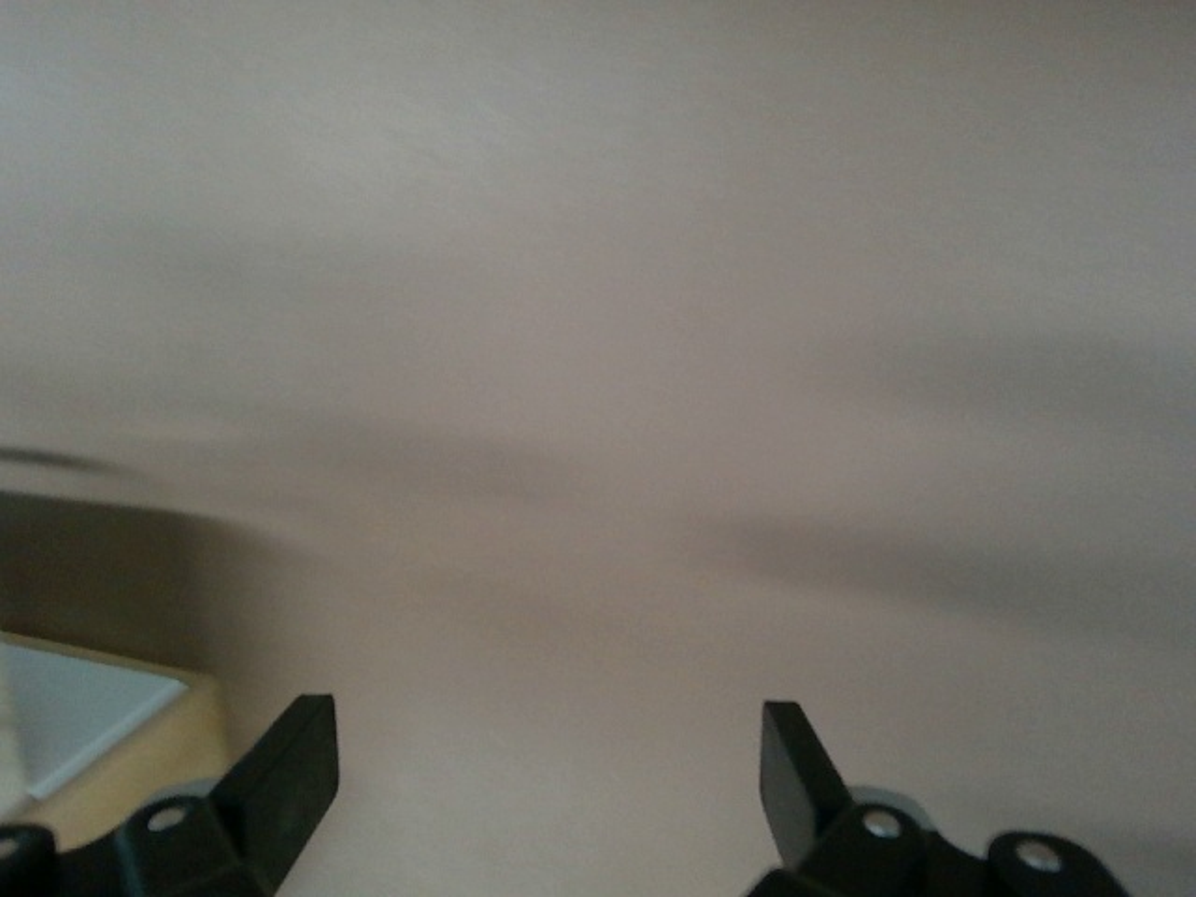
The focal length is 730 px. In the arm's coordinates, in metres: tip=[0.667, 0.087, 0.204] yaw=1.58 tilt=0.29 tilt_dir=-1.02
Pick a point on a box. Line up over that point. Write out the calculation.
Box: at (77, 722)
Going straight down, the gripper lands at: (680, 463)
Offset right in the picture ≈ -0.350 m
Offset up in the picture ≈ -0.162 m
Picture right, in the arm's axes = (cos(yaw), sin(yaw)) = (cos(1.58), sin(1.58)) = (-0.009, 1.000)
Picture up, in the arm's axes = (-sin(yaw), cos(yaw)) = (-1.000, -0.009)
Move = offset right × picture right + offset up × picture up = -0.350 × (-0.009, 1.000) + (-0.162) × (-1.000, -0.009) = (0.165, -0.349) m
Target = tip + move = (0.667, 0.087) + (0.165, -0.349) = (0.832, -0.262) m
Distance to move = √(0.165² + (-0.349)²) = 0.386 m
Lined up already (within 0.02 m)? 0.386 ≥ 0.02, so no
